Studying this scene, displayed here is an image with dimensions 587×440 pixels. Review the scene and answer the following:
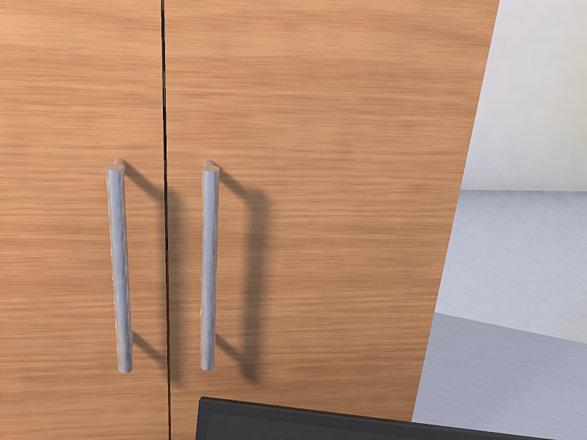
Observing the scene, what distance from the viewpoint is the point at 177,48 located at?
1.336 ft

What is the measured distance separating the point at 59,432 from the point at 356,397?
0.25 m

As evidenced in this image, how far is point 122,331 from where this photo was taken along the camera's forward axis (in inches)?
18.00

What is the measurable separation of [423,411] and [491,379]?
119 mm

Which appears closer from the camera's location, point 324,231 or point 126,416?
point 324,231

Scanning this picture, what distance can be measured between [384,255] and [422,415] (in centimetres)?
33.1

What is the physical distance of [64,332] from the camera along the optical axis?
1.617 ft

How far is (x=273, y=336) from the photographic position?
522 mm

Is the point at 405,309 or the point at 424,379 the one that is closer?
the point at 405,309

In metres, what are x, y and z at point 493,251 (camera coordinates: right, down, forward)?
(0.827, 0.132, 2.667)

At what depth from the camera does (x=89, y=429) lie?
540mm

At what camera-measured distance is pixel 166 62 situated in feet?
1.35

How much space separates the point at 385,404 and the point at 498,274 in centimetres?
205.9

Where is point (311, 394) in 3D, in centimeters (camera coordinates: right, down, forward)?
(1.6, 15.0, 55.6)

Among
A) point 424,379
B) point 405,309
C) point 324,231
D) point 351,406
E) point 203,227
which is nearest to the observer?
point 203,227

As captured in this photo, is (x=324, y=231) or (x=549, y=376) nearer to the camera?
(x=324, y=231)

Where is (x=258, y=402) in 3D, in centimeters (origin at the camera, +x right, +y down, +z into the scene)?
(-3.0, 15.6, 55.2)

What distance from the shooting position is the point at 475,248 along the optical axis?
2.68 metres

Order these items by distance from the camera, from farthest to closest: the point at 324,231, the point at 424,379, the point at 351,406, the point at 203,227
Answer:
the point at 424,379 > the point at 351,406 > the point at 324,231 > the point at 203,227

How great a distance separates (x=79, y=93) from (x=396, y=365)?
33.7 centimetres

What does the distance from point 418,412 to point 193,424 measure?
312 mm

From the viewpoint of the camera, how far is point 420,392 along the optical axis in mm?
787

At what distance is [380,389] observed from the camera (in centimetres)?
56.5
